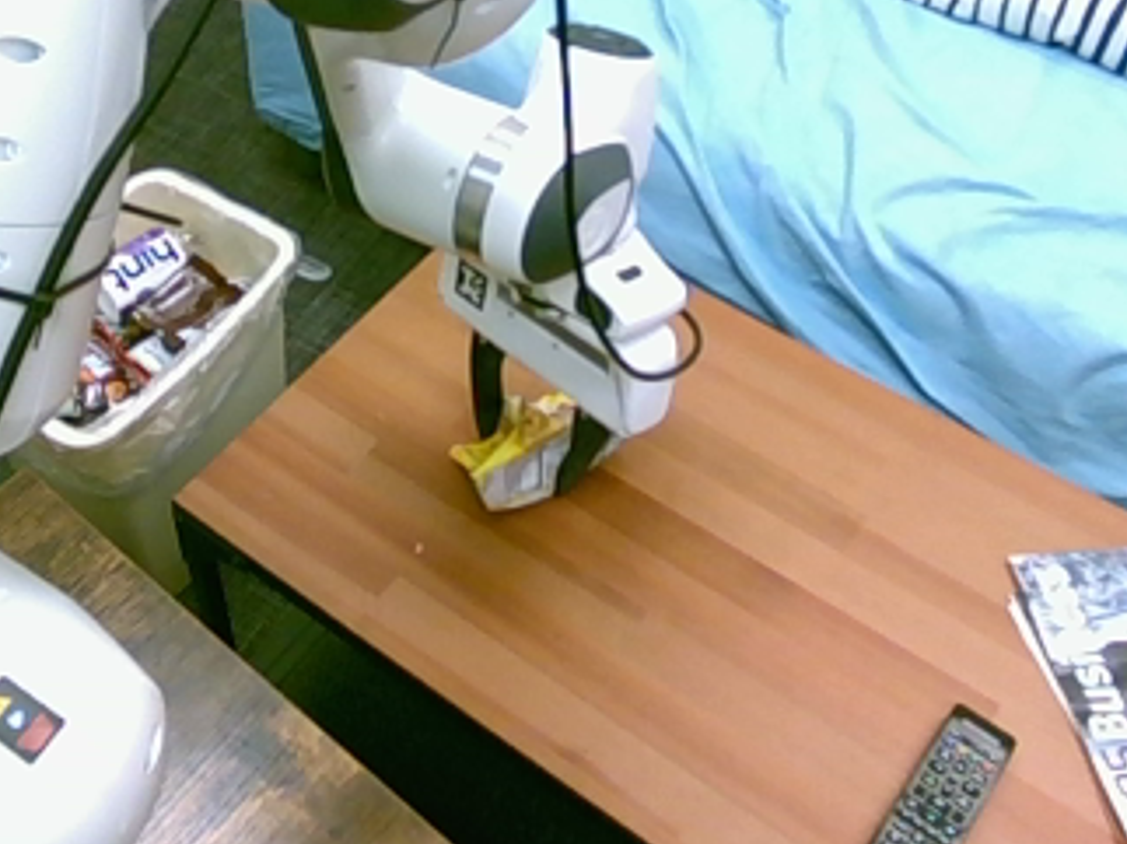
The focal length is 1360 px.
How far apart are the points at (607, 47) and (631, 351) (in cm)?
19.6
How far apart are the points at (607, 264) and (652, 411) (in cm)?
10.4
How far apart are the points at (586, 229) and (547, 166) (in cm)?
4.6
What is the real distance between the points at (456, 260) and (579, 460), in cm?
17.0
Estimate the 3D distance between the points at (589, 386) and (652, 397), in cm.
4.6
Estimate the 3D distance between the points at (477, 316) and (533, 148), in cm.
24.5
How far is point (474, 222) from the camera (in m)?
0.79
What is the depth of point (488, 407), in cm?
103.5
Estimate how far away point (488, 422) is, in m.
1.04
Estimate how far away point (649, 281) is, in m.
0.89
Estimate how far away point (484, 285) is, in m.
0.98
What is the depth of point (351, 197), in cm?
83.6
